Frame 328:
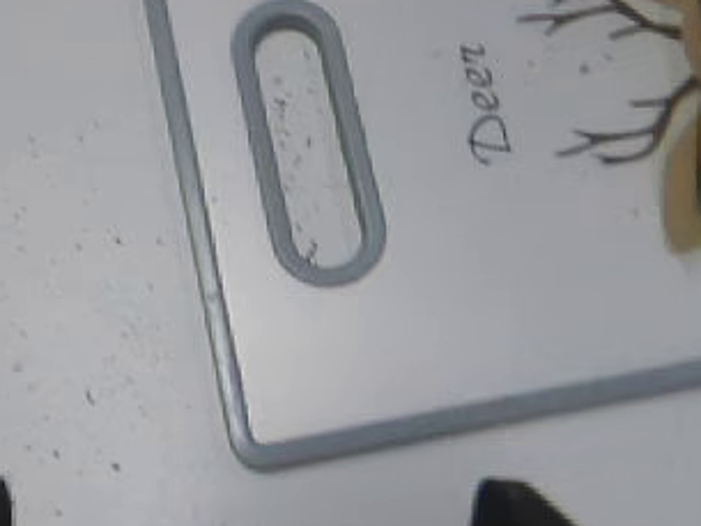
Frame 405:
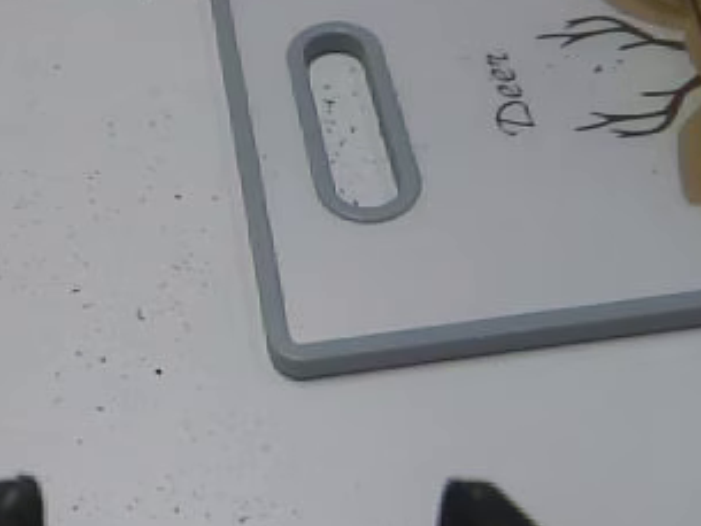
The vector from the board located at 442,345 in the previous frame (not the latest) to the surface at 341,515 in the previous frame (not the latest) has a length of 6.5 cm.
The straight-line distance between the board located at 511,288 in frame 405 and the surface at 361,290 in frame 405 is 5.1 cm.
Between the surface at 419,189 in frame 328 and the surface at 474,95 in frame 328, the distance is 3.9 cm.
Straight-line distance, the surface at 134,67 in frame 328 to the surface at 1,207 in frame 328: 7.0 cm.
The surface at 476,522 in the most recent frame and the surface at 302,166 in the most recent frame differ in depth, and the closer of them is the surface at 476,522 in the most recent frame.
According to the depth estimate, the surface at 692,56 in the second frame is 45.9 cm from the camera.
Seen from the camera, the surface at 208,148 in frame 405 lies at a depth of 44.3 cm.
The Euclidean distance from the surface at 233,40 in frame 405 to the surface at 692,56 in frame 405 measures 18.2 cm.
